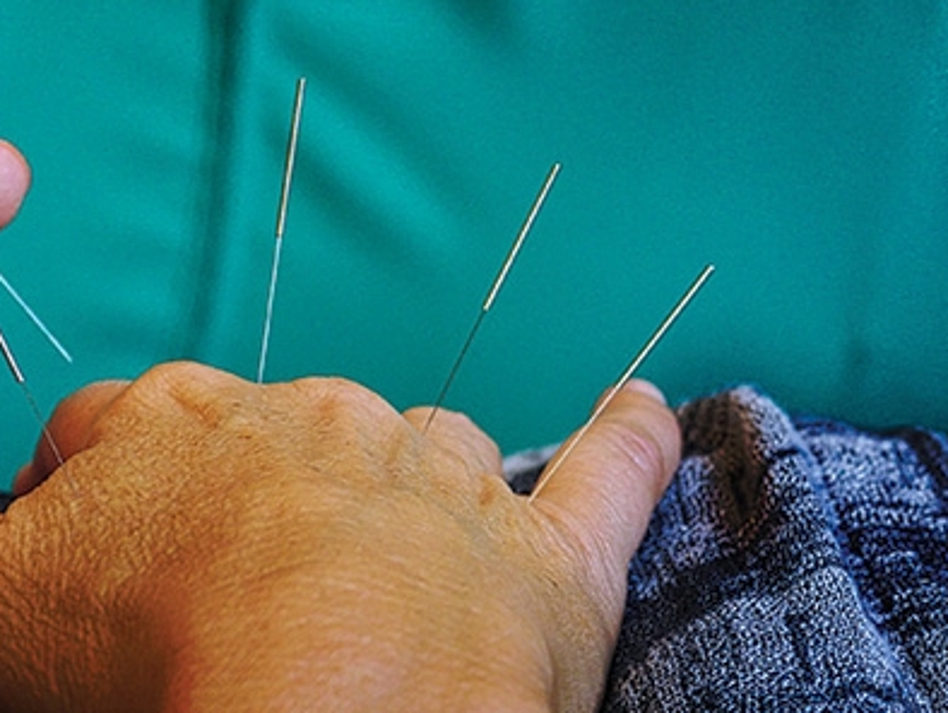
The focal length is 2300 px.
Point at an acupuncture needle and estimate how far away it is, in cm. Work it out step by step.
Location: (280, 220)
Edges: (258, 381), (301, 78)
Span in pixels = sqrt((301 - 258)^2 + (381 - 78)^2) = 306 px
Real span: about 4.7 cm
Distance from the camera = focal length * real span / span in pixels = 2300 * 4.7 / 306 = 35.3 cm
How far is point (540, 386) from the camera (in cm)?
42.3
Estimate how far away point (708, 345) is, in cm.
41.4
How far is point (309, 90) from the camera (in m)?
0.420
